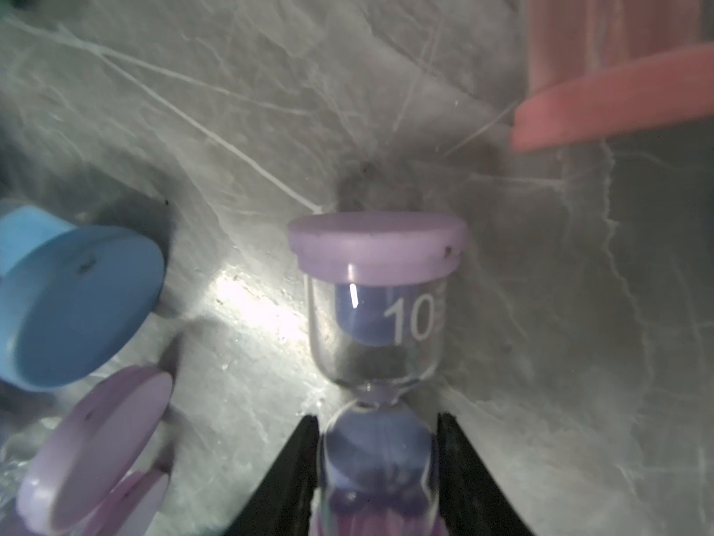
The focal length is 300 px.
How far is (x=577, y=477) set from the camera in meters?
0.117

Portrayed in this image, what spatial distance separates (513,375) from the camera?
0.356 ft

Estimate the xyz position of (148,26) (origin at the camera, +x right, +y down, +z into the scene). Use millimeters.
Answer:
(-63, -68, 90)

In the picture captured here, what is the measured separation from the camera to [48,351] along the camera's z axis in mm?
79

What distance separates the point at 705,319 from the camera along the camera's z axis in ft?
0.324

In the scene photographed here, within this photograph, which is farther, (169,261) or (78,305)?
(169,261)

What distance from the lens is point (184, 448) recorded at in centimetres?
12.6

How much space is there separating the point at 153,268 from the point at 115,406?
0.039 meters

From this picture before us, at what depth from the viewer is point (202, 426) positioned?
0.123 m

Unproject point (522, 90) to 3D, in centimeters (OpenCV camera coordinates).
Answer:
(4.9, -4.9, 8.7)

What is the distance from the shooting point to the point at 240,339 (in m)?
0.113

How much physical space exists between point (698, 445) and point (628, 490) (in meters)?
0.030

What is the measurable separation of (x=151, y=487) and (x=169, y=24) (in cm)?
14.6

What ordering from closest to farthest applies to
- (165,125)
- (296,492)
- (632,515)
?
(296,492)
(165,125)
(632,515)

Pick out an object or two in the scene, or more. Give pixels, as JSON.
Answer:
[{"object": "purple hourglass", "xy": [377, 288]}]

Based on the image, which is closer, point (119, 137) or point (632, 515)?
point (119, 137)

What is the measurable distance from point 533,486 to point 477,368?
0.055 m

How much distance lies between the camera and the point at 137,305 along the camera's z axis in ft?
0.330
